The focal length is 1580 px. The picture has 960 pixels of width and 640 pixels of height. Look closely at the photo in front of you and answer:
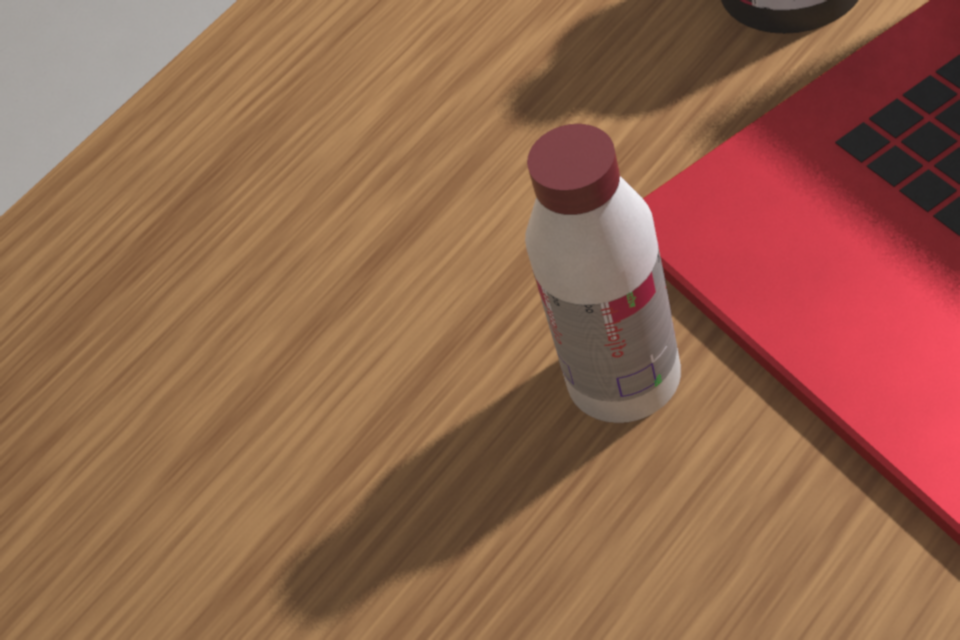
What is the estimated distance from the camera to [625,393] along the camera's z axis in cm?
60.3

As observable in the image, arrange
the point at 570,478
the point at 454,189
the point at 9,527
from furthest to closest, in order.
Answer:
the point at 454,189, the point at 9,527, the point at 570,478

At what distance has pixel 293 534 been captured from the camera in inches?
24.40

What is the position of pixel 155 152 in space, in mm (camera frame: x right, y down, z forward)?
(-158, -82, 768)

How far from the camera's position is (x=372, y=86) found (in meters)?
0.764

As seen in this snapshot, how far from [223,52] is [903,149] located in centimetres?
34.6

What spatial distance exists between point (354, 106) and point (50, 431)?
0.211 metres

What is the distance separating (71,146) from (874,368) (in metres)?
1.526

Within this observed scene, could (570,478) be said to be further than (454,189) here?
No

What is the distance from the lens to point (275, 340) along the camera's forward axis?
681 mm

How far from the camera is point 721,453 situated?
60.1 cm

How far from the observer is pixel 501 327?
0.660 metres

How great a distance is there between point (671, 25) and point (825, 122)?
0.107 metres

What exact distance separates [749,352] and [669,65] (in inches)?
6.75

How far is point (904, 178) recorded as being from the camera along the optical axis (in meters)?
0.646

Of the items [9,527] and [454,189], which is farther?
[454,189]

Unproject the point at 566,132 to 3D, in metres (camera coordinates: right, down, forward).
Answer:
(0.030, -0.064, 0.538)

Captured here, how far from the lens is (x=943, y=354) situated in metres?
0.593

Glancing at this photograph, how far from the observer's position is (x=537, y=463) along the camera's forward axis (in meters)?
0.616

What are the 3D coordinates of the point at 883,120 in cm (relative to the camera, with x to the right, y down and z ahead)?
(17.1, -8.4, 66.6)

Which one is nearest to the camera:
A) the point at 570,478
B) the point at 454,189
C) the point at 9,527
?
the point at 570,478

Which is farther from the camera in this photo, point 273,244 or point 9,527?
point 273,244

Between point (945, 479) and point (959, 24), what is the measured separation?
232mm
